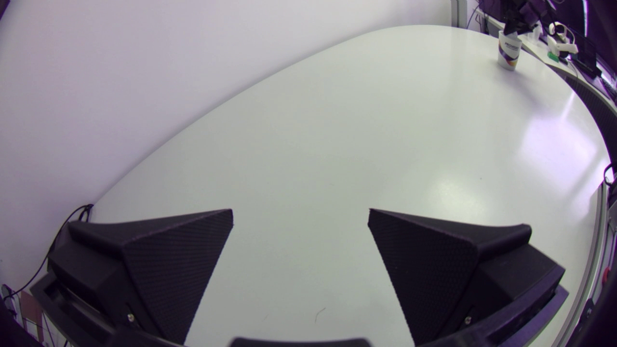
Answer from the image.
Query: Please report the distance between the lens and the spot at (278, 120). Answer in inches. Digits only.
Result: 17.6
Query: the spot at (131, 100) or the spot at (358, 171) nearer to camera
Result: spot at (358, 171)
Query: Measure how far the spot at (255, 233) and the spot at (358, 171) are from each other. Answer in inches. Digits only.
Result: 6.8
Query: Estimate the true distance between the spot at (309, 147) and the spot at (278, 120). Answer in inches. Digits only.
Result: 4.5
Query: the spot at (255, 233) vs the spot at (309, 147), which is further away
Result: spot at (309, 147)
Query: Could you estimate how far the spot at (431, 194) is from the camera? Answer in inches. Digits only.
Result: 10.0
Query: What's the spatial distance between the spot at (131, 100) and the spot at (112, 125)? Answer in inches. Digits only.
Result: 3.7
